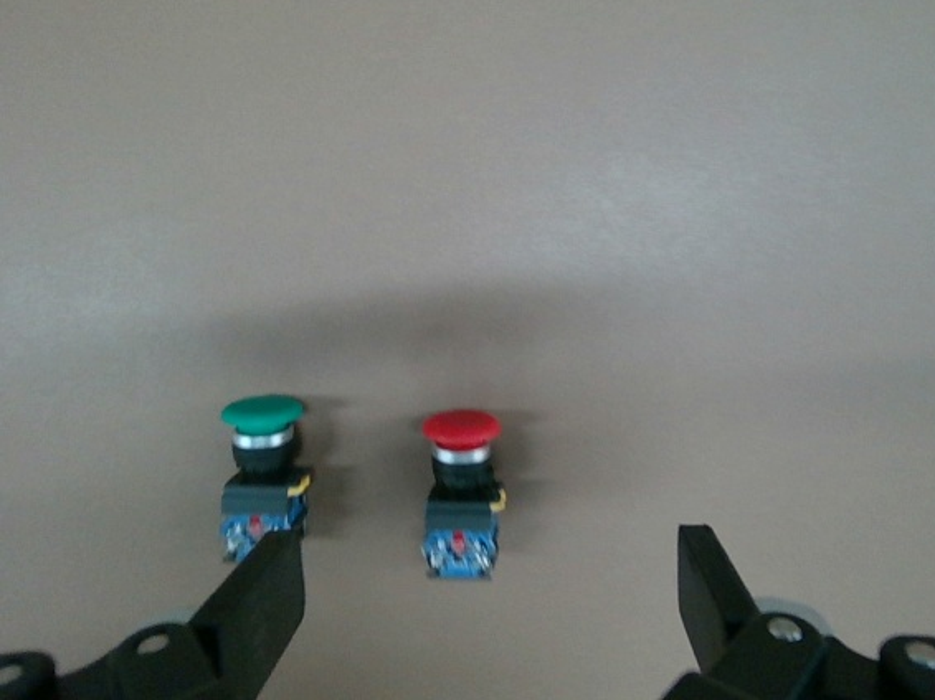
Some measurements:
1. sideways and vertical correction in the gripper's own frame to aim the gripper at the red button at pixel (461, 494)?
0.023 metres left, then 0.051 metres down
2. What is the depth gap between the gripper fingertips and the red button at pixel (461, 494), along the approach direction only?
0.148 metres
